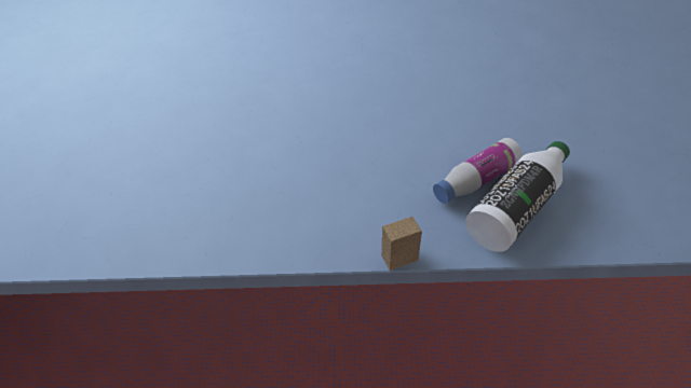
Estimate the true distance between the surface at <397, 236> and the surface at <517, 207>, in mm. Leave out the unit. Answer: 157
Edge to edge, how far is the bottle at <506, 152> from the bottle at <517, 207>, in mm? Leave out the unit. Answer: 7
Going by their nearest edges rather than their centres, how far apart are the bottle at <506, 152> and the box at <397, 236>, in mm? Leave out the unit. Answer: 81
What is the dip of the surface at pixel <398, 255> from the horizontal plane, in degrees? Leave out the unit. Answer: 90
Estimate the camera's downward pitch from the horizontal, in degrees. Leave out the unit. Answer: 48
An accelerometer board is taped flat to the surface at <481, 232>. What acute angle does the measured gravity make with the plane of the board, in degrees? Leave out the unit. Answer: 0
